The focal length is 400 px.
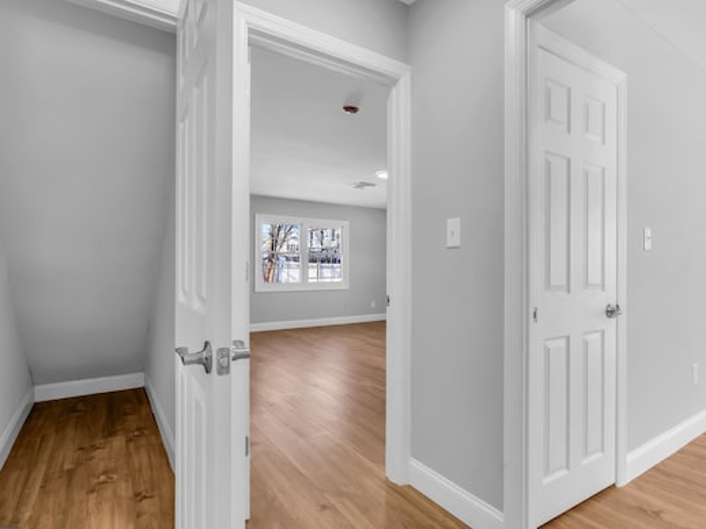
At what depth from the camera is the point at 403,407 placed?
2001 mm

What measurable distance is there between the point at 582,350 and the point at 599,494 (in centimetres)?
74

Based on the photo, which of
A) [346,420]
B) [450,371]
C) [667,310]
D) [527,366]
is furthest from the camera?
[346,420]

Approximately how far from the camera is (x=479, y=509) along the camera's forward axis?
1.61 meters

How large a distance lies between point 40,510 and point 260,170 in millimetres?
4107

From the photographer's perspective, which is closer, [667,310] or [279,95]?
[667,310]

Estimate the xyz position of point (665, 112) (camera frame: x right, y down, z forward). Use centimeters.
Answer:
(183, -89, 227)

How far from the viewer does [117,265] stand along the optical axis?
2.69 meters

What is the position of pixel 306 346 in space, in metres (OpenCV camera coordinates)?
(-0.65, 1.17, 5.68)

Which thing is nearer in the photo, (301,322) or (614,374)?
(614,374)

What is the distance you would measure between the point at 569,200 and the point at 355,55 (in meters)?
1.19

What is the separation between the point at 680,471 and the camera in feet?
6.81

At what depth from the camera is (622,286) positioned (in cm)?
196

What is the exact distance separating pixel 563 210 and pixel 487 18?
2.85 feet

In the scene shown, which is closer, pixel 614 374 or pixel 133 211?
pixel 614 374

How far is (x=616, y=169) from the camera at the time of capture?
1937mm

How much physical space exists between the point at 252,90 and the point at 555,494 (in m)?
2.98

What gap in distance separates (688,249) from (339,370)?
3.19m

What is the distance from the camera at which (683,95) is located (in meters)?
2.43

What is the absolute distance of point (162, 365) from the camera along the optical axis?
2.51m

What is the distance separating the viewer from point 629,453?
6.59 feet

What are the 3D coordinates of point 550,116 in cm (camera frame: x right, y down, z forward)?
(85, -64, 169)

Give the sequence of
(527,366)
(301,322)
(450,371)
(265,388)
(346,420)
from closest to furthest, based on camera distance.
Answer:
(527,366), (450,371), (346,420), (265,388), (301,322)
